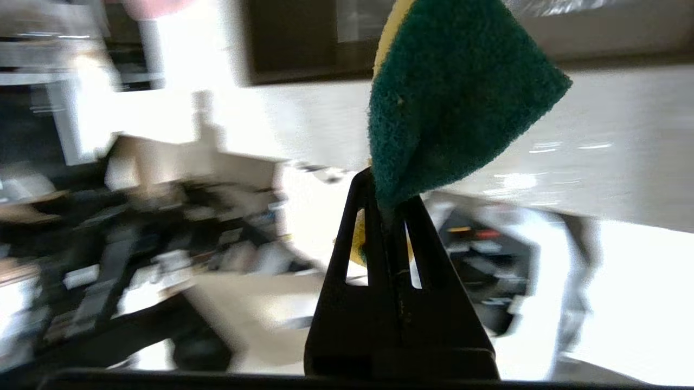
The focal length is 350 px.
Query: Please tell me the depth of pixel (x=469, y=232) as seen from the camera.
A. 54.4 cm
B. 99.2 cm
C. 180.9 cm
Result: B. 99.2 cm
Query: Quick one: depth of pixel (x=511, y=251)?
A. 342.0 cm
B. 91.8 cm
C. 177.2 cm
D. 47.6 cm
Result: B. 91.8 cm
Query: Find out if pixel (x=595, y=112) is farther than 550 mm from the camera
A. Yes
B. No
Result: B. No
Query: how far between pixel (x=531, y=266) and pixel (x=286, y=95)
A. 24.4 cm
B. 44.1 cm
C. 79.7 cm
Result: C. 79.7 cm
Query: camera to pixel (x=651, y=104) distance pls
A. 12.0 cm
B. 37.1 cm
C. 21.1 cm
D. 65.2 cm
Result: C. 21.1 cm
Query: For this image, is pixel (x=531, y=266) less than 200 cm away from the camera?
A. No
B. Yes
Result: B. Yes
